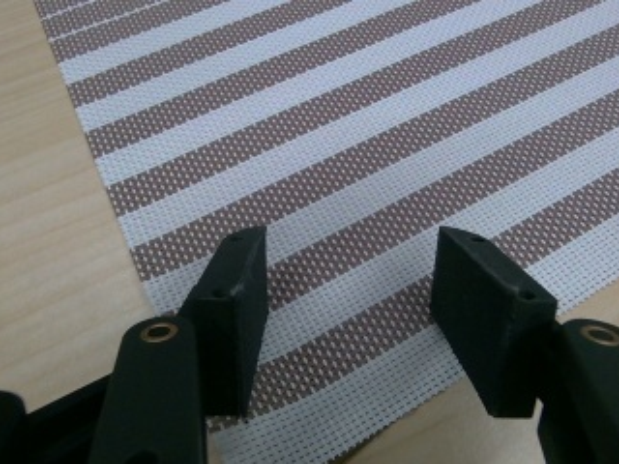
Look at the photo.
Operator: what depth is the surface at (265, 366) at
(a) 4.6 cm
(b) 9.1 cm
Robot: b
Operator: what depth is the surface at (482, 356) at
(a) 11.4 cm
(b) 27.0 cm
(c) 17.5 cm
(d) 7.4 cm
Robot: d
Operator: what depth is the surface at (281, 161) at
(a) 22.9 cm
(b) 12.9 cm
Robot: b
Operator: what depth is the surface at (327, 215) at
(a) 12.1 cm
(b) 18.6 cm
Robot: a
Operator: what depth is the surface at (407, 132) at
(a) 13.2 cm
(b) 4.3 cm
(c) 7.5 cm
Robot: a
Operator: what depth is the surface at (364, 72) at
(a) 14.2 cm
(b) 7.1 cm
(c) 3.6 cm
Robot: a
